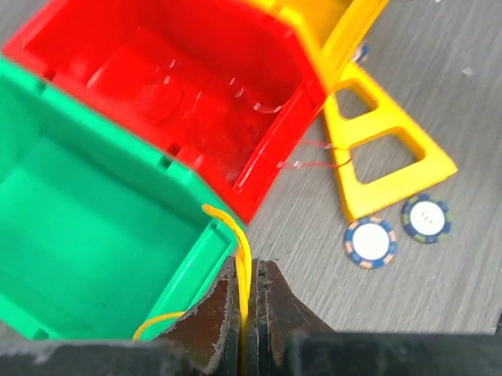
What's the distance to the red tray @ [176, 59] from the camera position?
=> about 35.7cm
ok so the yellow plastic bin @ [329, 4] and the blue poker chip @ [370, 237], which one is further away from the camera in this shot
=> the yellow plastic bin
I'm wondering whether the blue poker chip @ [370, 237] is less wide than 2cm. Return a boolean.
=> false
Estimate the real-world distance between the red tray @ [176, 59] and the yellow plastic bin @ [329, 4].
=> about 14.9cm
